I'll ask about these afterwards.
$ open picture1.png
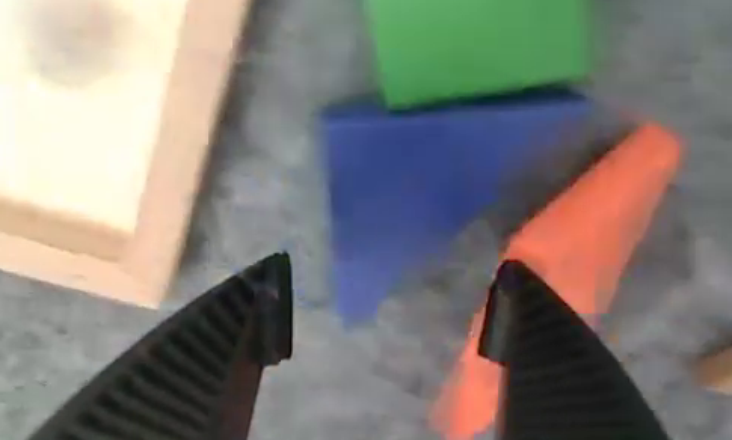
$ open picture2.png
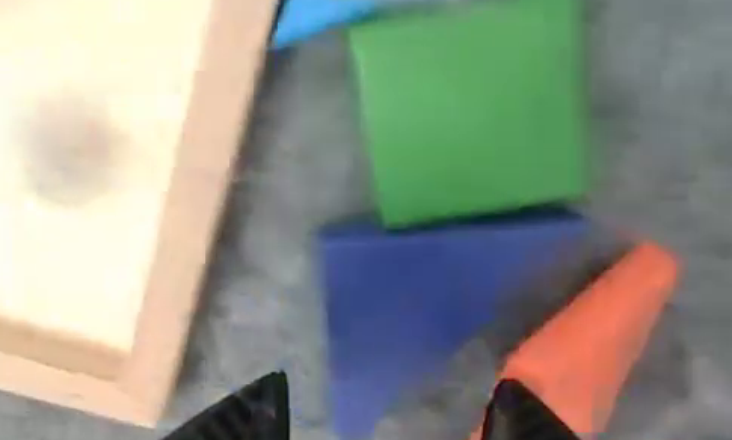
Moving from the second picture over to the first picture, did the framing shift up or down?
down
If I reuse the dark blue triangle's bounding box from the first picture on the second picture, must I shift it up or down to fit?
down
